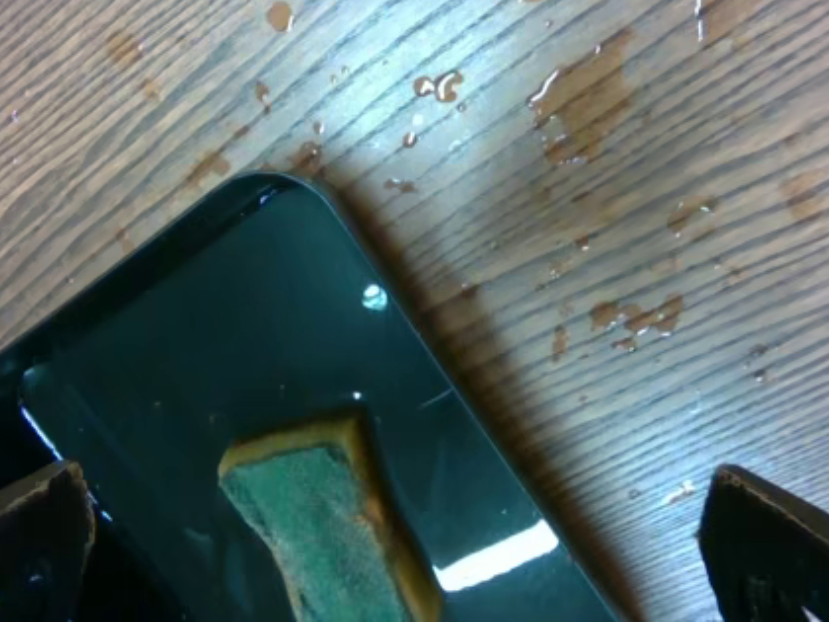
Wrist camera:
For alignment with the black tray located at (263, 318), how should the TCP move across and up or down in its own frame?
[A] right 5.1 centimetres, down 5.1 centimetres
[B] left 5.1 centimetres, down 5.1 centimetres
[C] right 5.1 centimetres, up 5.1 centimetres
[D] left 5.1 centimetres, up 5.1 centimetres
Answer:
[B]
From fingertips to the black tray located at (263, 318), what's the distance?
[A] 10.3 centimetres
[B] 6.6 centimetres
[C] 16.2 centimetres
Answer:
[C]
